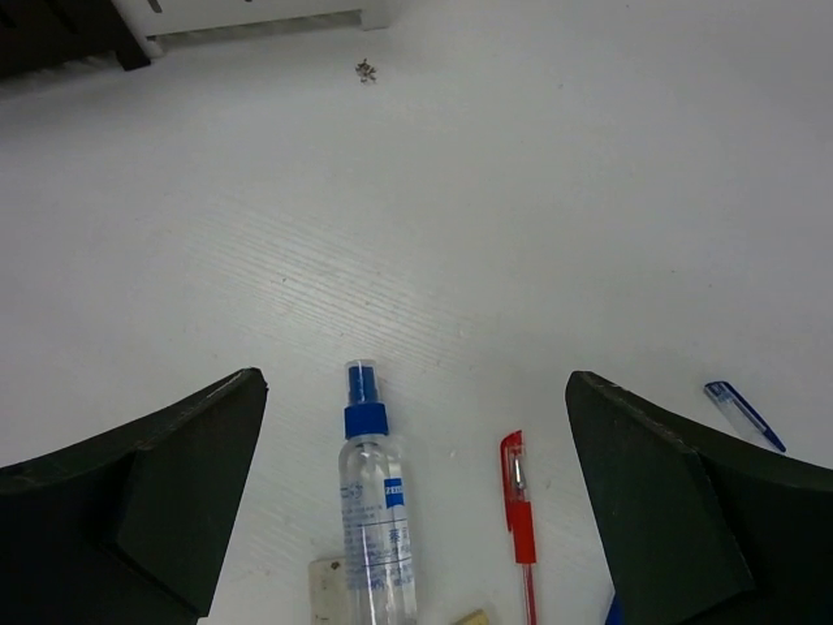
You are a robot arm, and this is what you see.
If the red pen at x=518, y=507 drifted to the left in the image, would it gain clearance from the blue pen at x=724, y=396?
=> yes
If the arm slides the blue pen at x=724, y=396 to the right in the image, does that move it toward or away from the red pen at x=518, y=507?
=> away from
